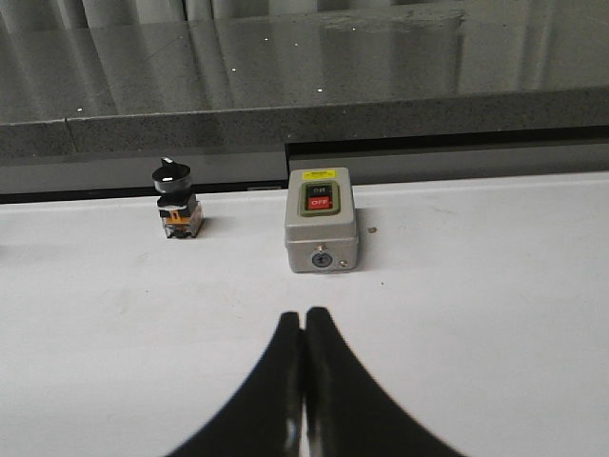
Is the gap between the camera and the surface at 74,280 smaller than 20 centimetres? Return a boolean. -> false
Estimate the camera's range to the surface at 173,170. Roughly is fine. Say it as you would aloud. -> forty-three centimetres
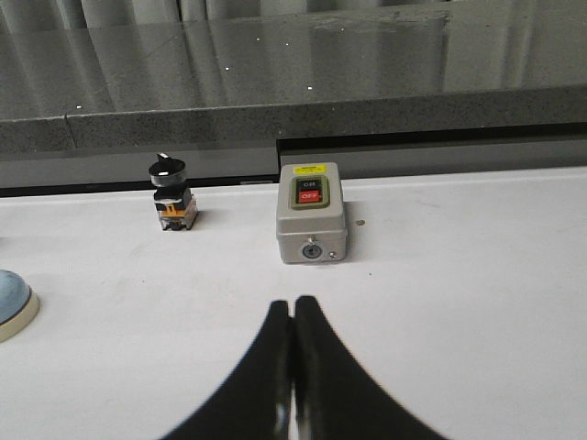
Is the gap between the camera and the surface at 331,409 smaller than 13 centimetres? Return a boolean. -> true
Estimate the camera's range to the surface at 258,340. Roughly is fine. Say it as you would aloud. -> nine centimetres
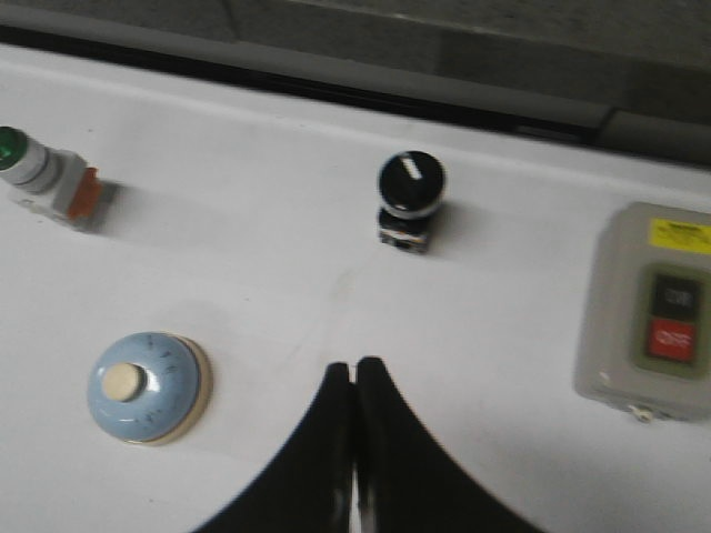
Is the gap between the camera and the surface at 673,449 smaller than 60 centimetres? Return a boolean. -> true
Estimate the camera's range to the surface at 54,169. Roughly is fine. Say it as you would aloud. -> thirty-one centimetres
